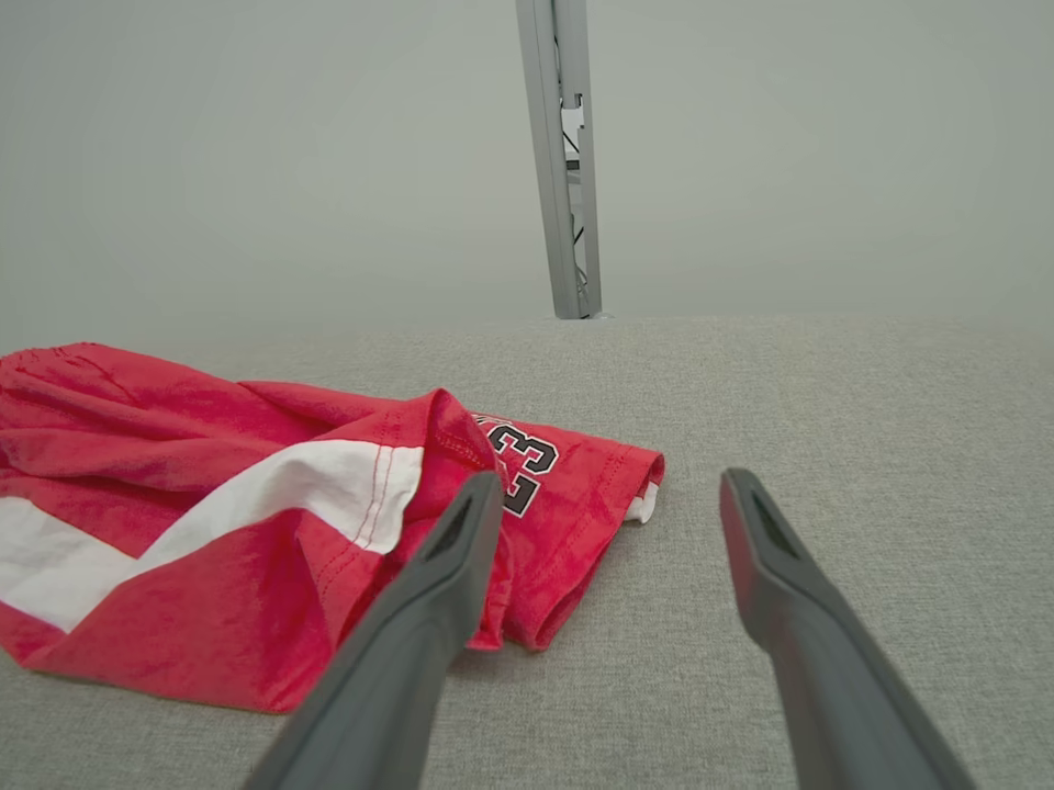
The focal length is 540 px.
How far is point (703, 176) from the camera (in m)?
0.64
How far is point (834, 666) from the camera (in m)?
0.07
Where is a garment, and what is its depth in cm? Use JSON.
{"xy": [191, 514], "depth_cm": 20.0}
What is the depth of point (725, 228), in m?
0.68
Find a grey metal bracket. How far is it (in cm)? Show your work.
Position in the image: (567, 204)
Endpoints: (535, 160), (593, 155)
Size in pixels = sqrt((593 - 535)^2 + (160 - 155)^2) = 58 px
Real size ≈ 6.9 cm
Depth = focal length * real size / size in pixels = 540 * 6.9 / 58 = 64.2 cm
